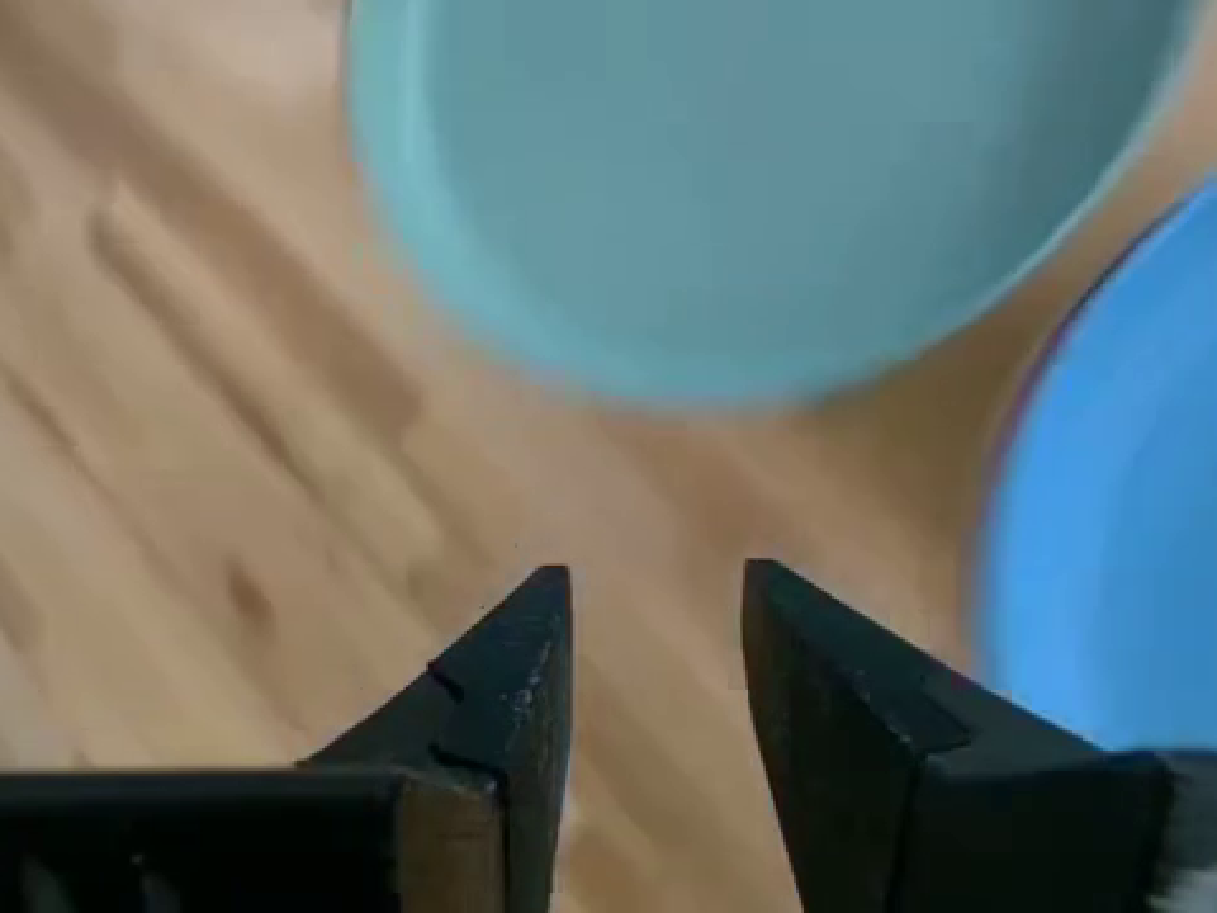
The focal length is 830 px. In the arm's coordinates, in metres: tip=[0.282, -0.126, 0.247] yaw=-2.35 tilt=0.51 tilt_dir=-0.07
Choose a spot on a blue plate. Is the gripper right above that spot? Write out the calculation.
Blue plate: pixel (721, 191)
Where the gripper would land: (816, 513)
Gap right in the picture ~ -0.010 m
Gap up in the picture ~ 0.087 m
Picture right, in the arm's axes = (cos(yaw), sin(yaw)) = (cos(-2.35), sin(-2.35)) = (-0.703, -0.711)
Picture up, in the arm's axes = (-sin(yaw), cos(yaw)) = (0.711, -0.703)
Move = gap right * picture right + gap up * picture up = -0.010 * (-0.703, -0.711) + 0.087 * (0.711, -0.703) = (0.069, -0.054) m
New position = tip + move = (0.282, -0.126) + (0.069, -0.054) = (0.351, -0.180) m
Distance to move = sqrt(0.069**2 + (-0.054)**2) = 0.088 m
Lined up (within 0.02 m)? 0.088 >= 0.02, so no
